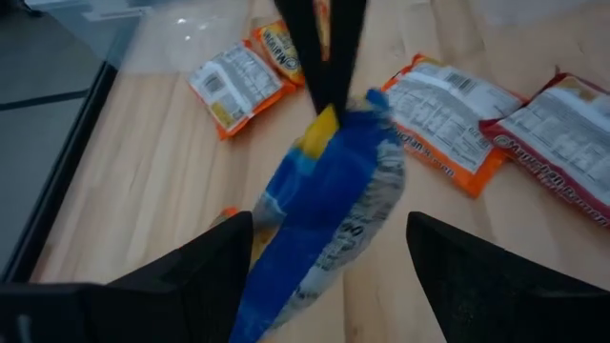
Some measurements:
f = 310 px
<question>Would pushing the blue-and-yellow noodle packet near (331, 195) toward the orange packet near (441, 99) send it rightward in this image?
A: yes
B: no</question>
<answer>A</answer>
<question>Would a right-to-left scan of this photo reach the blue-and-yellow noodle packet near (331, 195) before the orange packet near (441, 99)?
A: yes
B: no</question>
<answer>B</answer>
